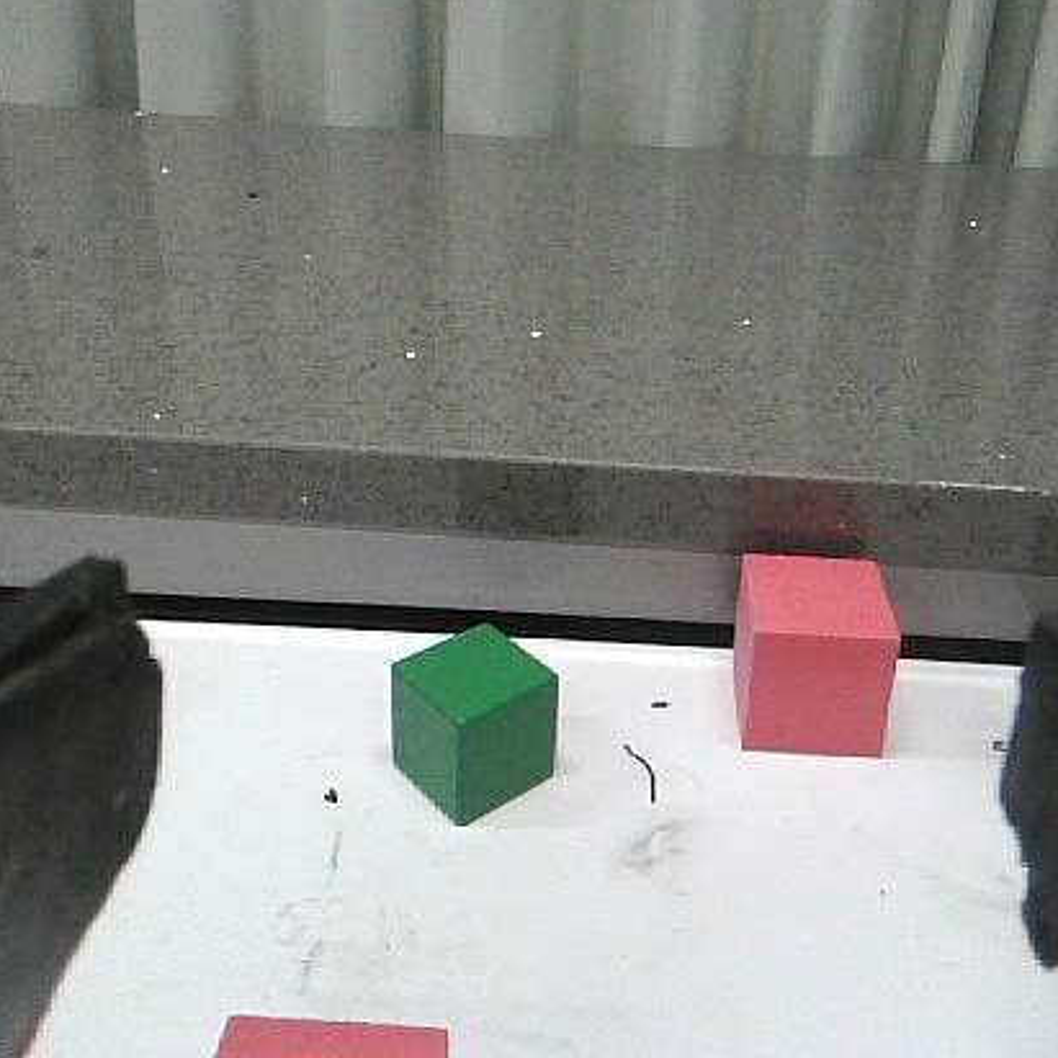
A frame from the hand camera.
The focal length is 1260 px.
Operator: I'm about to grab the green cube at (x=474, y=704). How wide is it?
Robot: 7.4 cm.
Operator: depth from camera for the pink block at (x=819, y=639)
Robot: 50.9 cm.
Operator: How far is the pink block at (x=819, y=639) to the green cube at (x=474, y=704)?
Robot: 14.0 cm.
